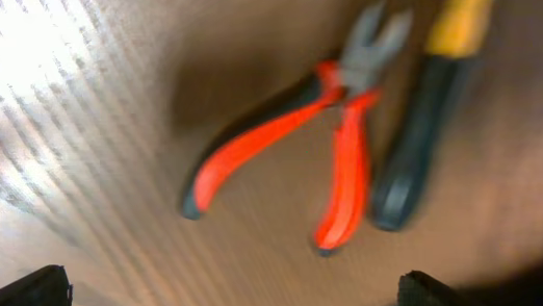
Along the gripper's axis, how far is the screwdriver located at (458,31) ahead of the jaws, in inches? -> Roughly 2.1 in
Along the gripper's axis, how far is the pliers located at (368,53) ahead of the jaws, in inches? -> Roughly 2.3 in
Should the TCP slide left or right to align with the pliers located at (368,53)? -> Right
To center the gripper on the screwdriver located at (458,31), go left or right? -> Right
